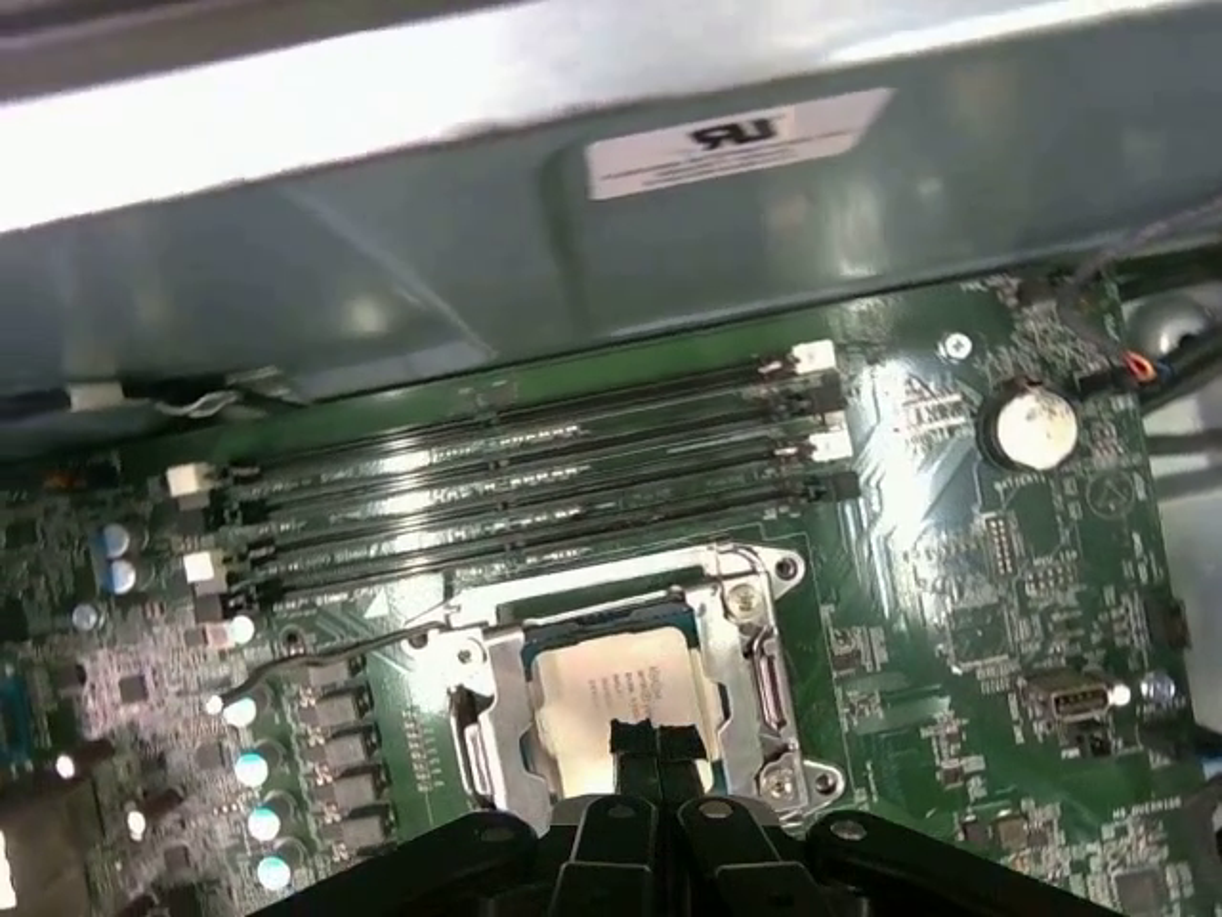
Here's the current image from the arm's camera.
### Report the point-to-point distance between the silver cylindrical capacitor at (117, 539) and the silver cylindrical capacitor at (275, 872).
About 9 cm

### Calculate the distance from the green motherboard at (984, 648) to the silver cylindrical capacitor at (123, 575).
About 22 cm

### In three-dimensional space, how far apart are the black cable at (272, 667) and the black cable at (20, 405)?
About 8 cm

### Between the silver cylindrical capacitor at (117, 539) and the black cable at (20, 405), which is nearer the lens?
The black cable

